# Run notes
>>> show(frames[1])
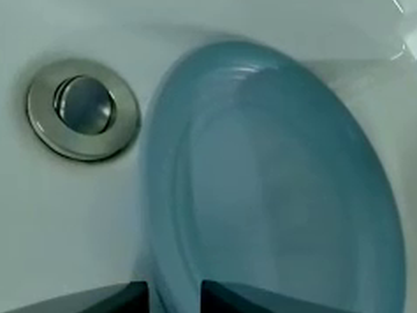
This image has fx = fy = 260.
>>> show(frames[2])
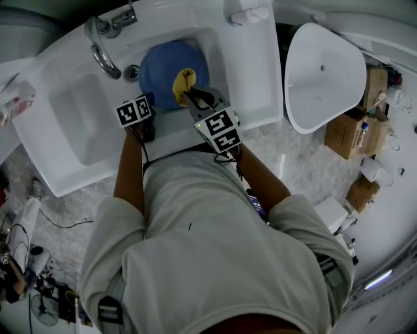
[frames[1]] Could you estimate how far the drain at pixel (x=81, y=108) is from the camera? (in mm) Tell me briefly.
It's roughly 136 mm from the lens.
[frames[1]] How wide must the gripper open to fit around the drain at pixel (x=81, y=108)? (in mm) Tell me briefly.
Close to 60 mm.
